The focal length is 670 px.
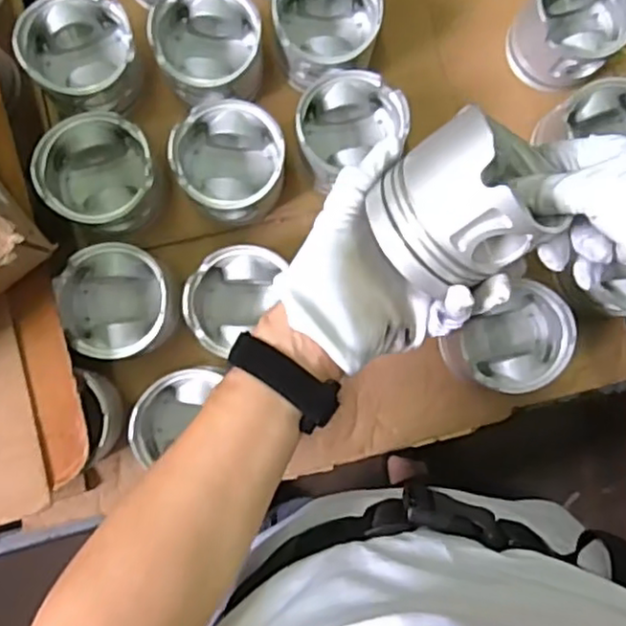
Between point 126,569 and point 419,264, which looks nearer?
point 126,569

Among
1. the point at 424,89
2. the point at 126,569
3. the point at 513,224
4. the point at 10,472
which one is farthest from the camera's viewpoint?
the point at 424,89

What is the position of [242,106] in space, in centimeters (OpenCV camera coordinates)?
(-5.9, -17.4, 55.1)

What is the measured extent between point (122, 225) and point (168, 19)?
19.0cm

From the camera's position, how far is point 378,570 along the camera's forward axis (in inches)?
14.50

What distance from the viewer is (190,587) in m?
0.35

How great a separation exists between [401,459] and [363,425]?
61.5cm

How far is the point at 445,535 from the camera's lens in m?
0.40

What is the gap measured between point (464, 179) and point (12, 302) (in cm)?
35.0

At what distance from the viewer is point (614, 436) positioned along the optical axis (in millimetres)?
1298

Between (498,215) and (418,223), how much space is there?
0.157ft

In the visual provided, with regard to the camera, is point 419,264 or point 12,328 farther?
point 12,328

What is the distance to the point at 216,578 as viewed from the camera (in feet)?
1.18

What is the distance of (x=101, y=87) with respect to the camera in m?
0.56

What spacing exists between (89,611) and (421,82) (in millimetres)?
526

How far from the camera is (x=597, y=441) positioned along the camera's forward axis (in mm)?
1319

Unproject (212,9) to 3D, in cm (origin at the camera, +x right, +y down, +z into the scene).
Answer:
(-8.8, -26.5, 56.6)

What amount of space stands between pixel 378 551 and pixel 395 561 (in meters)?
0.01

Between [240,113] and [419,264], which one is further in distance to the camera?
[240,113]

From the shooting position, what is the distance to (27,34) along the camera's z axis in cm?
54.6

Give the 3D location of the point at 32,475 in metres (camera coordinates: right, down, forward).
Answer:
(-0.204, 0.116, 0.504)

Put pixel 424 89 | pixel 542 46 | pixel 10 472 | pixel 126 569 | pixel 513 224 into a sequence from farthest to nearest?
pixel 424 89, pixel 542 46, pixel 10 472, pixel 513 224, pixel 126 569

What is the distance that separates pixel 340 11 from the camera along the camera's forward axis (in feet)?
1.95
